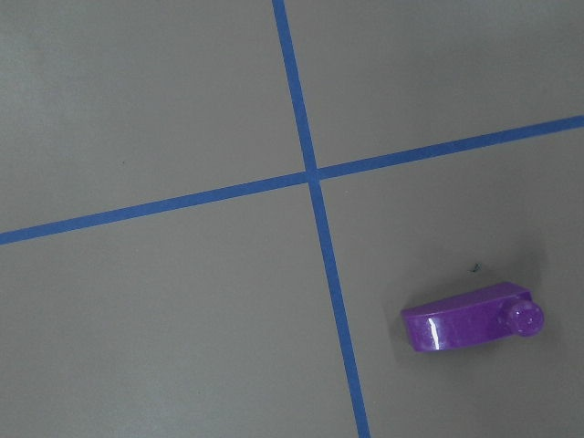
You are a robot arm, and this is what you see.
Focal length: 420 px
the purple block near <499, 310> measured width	1.7 inches
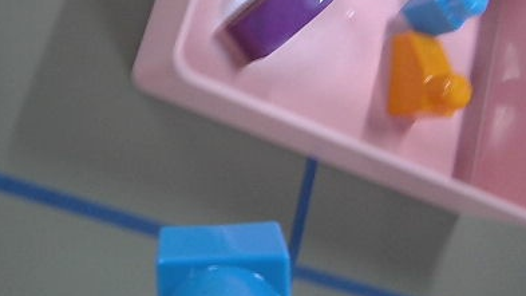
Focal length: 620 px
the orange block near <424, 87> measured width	1.9 inches
